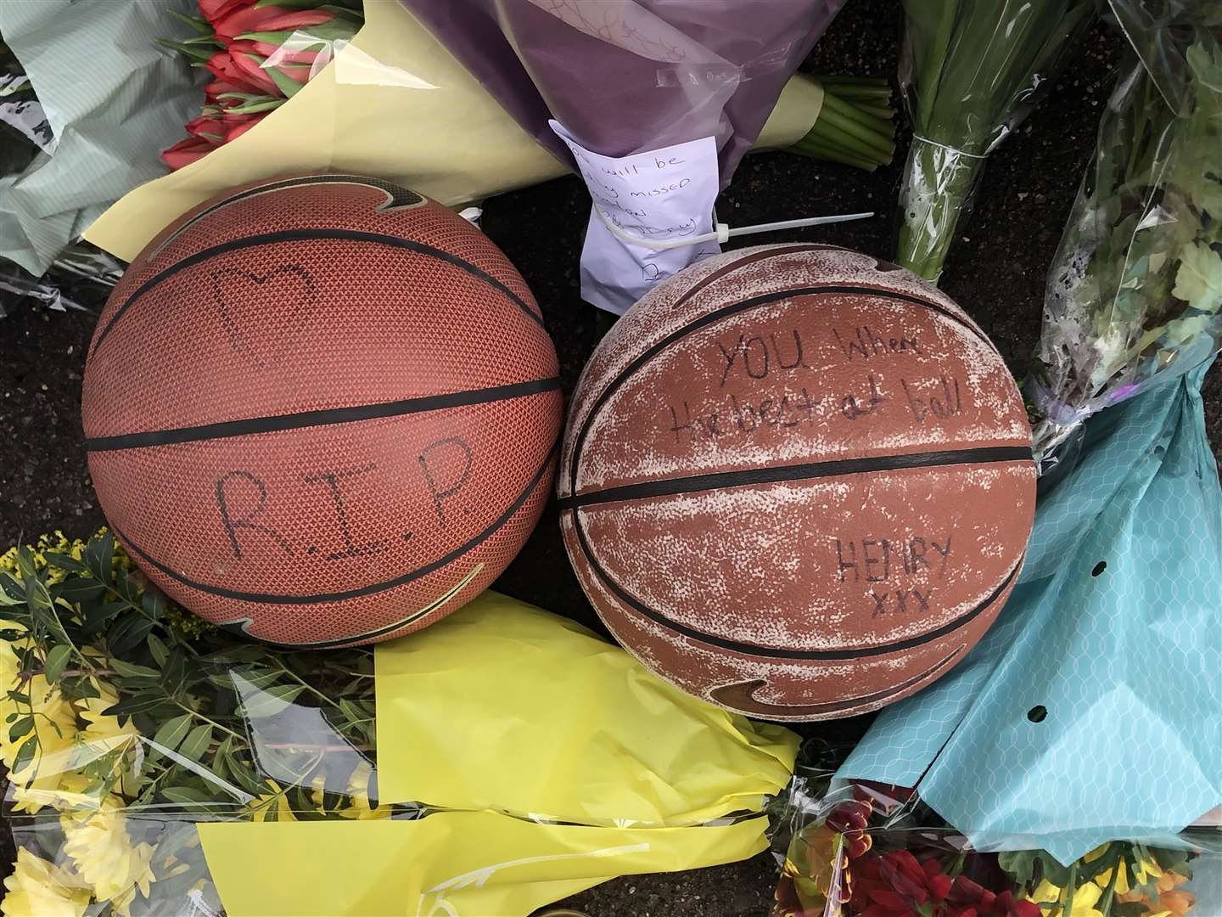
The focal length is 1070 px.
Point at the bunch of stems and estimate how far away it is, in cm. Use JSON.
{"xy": [852, 124], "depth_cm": 68.9}
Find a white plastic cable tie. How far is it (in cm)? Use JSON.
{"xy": [724, 229], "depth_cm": 63.3}
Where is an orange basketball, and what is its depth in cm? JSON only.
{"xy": [797, 483], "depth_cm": 48.7}
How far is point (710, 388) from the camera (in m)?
0.502
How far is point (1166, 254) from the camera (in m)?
0.540
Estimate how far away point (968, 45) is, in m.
0.584
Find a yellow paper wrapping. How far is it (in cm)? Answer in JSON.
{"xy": [558, 728], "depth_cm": 58.6}
